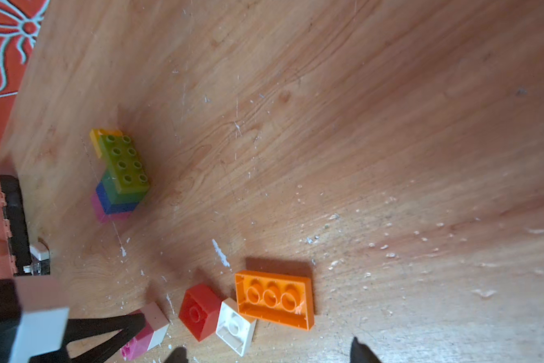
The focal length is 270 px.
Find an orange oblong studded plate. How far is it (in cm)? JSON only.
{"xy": [274, 297], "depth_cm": 20.7}
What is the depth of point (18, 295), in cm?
14.5
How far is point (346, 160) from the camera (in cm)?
17.2
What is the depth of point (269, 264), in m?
0.216
